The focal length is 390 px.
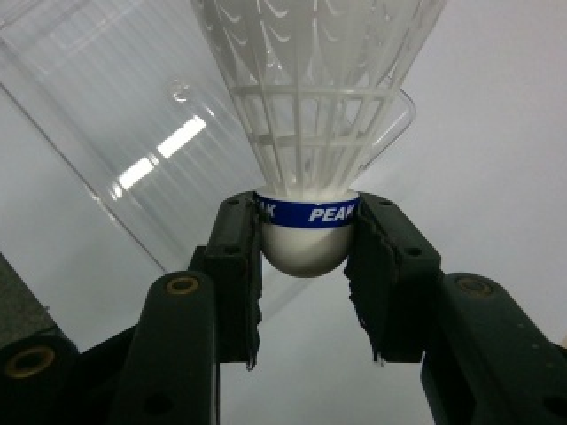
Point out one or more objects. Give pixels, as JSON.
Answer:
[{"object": "white plastic shuttlecock", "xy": [310, 114]}]

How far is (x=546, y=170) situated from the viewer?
28.9 cm

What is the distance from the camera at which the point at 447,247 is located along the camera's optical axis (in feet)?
0.911

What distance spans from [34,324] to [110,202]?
779 mm

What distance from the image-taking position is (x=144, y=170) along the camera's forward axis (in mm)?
268

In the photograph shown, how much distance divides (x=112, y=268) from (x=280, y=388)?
0.141m

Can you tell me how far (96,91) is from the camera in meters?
0.271

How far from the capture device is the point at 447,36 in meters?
0.295

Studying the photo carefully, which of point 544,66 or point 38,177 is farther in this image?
point 544,66

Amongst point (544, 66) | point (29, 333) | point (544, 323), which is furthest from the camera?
point (29, 333)

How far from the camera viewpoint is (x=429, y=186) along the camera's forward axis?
28.1 centimetres

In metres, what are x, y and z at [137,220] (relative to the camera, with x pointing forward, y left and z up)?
(0.264, 0.102, -0.006)

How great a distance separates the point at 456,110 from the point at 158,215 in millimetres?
230

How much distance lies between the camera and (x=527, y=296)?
279 mm

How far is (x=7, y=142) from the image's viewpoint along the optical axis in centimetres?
26.4

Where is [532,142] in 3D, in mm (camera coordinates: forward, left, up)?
(291, -185, 52)

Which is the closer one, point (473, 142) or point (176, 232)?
point (176, 232)

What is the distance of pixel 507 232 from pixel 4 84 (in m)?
0.378
